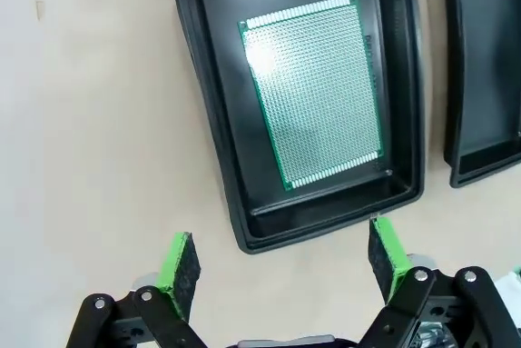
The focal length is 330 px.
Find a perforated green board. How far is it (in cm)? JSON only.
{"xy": [307, 54], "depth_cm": 20.6}
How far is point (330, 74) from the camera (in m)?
0.214
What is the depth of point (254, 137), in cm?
21.2
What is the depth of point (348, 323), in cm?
30.5
